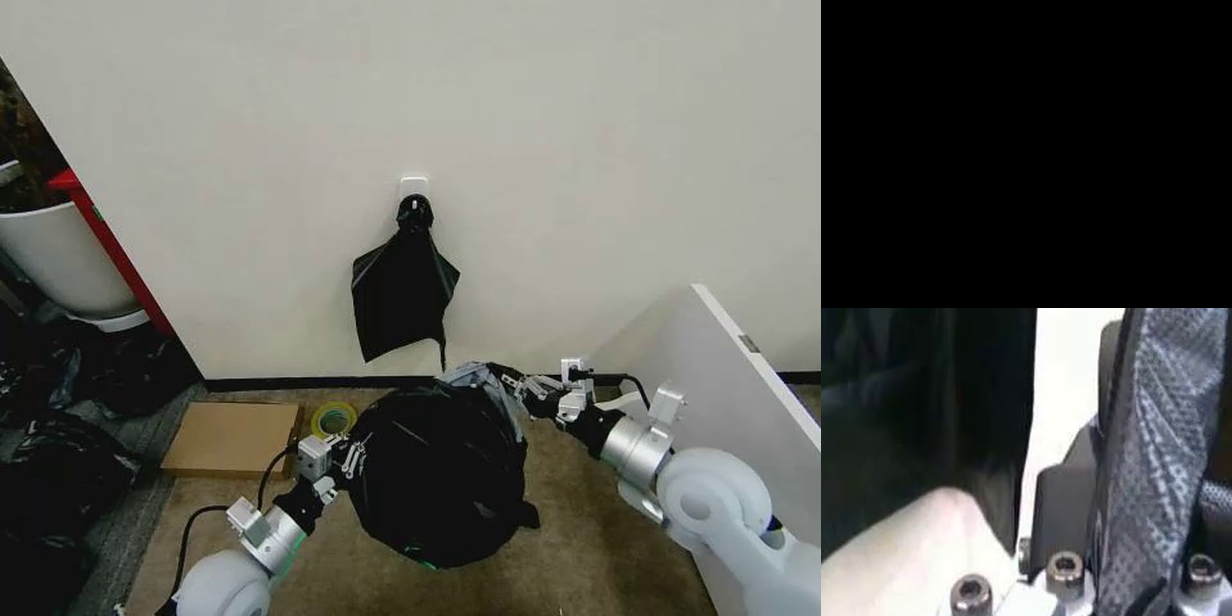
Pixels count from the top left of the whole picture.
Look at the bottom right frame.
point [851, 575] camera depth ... 0.51 meters.
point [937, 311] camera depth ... 0.45 meters.
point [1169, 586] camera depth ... 0.09 meters.
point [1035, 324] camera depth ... 0.38 meters.
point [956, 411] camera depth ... 0.50 meters.
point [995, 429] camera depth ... 0.45 meters.
